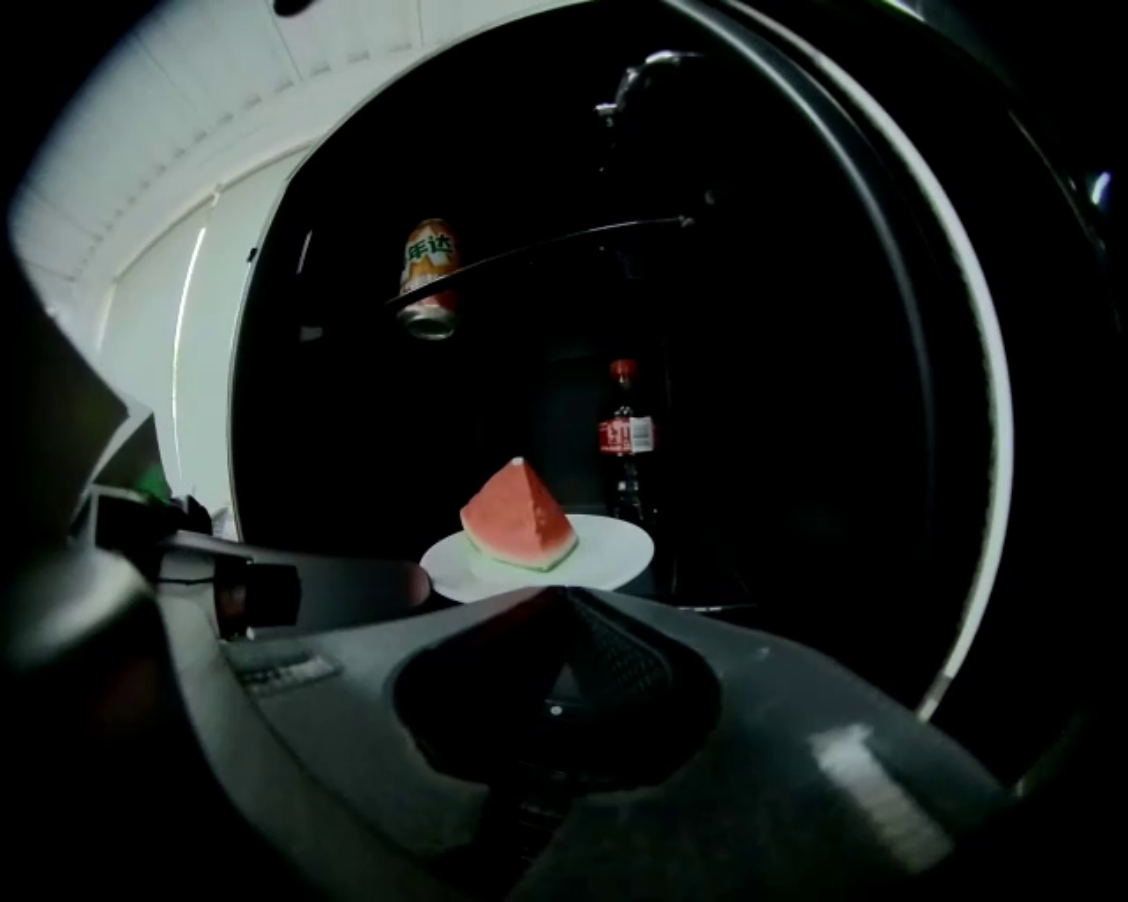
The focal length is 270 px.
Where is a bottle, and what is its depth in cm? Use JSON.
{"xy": [624, 423], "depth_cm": 22.8}
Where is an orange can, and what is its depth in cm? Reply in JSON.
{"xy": [432, 254], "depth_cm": 19.1}
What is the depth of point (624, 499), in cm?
24.2
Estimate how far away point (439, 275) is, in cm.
19.5
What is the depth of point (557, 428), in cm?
35.9
